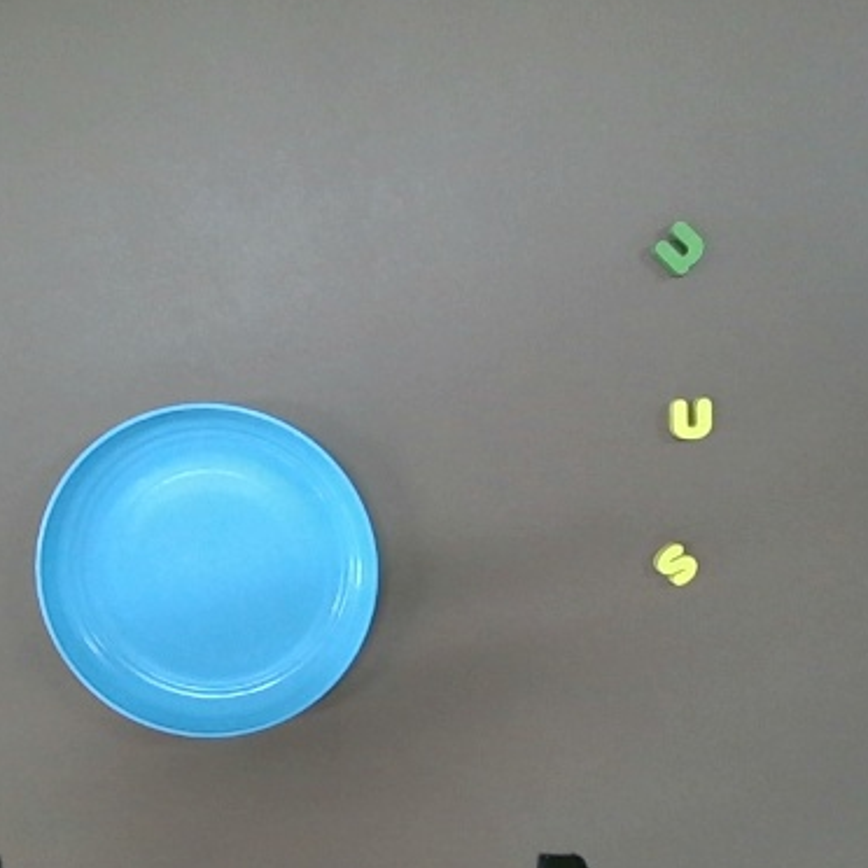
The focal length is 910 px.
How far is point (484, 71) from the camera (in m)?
0.505
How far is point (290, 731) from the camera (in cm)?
56.6
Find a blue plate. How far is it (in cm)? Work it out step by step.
Pixel: (206, 544)
Edge pixels: (86, 449), (327, 690)
Apparent size = sqrt((327 - 86)^2 + (690 - 449)^2) = 341 px
Actual size: about 19.7 cm
Depth = focal length * actual size / apparent size = 910 * 19.7 / 341 = 52.6 cm
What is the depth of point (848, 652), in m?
0.565
